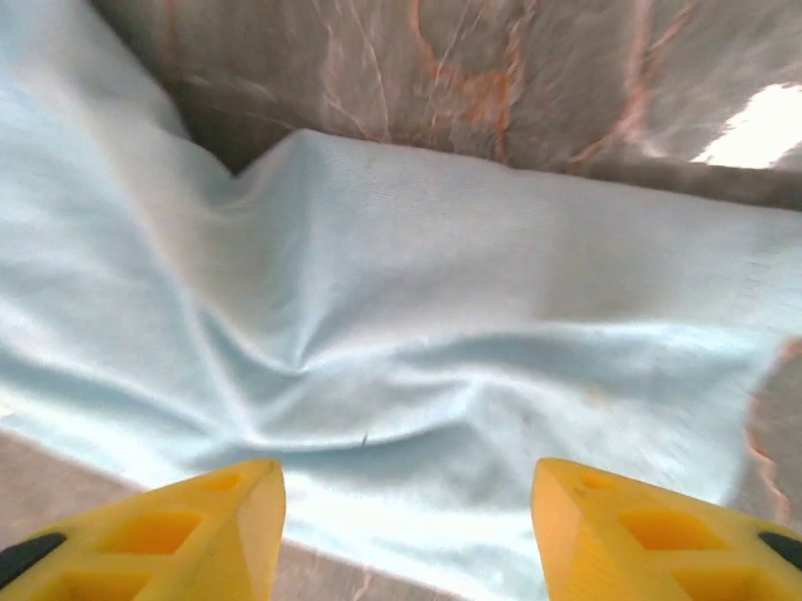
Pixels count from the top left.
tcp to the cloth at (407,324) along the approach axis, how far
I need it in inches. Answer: Along the tool axis, the cloth at (407,324) sits beyond the tool tip by 1.5 in.
